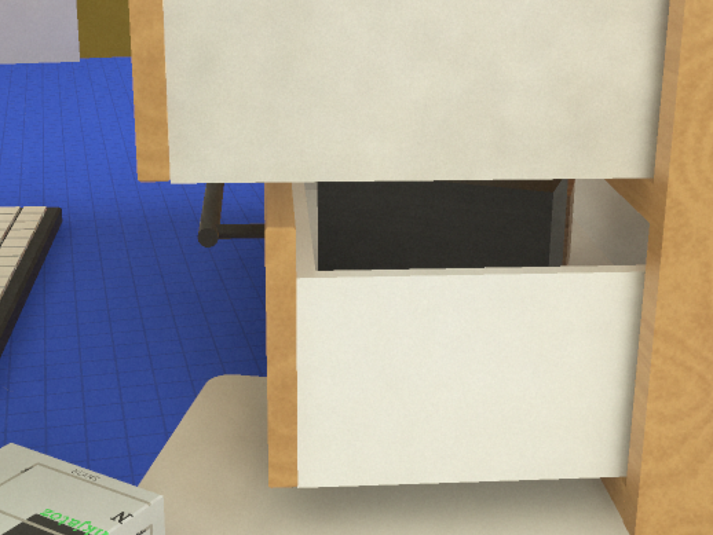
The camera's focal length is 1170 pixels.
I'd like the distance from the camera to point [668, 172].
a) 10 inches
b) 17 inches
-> b
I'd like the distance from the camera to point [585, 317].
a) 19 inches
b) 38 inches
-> a
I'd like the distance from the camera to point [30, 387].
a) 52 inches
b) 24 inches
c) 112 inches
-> b
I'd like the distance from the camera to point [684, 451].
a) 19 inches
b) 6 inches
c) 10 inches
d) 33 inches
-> a
